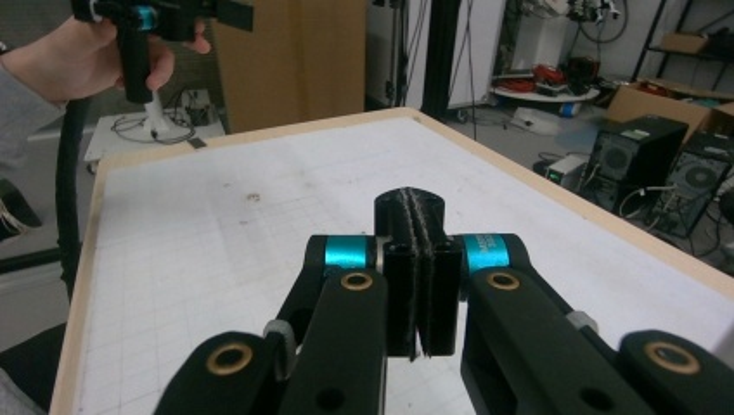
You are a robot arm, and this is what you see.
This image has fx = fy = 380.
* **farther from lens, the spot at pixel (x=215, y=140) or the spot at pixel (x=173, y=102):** the spot at pixel (x=173, y=102)
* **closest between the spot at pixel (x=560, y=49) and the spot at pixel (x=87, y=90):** the spot at pixel (x=87, y=90)
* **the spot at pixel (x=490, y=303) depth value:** 6.0 cm
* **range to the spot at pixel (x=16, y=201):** 143.7 cm
